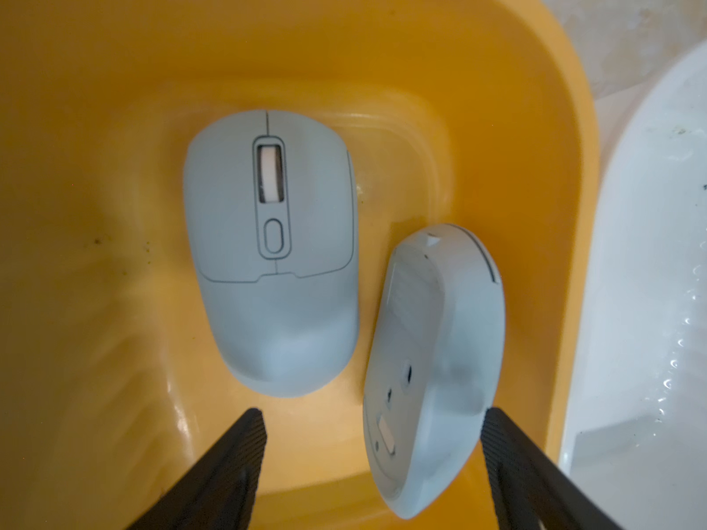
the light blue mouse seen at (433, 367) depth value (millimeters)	95
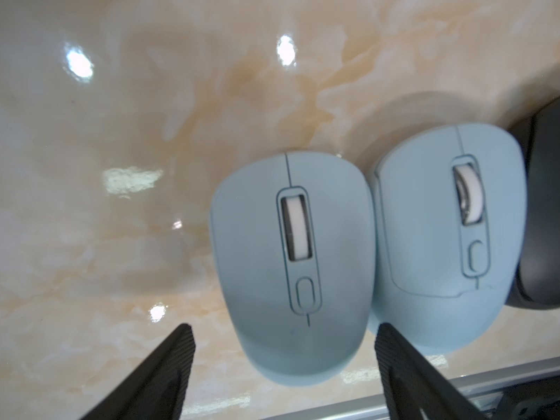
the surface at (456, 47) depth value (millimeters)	82
